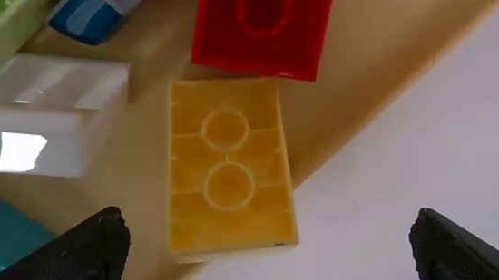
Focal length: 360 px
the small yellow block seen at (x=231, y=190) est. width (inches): 1.2
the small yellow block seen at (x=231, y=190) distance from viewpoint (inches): 3.5
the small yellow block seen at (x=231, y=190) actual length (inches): 1.9
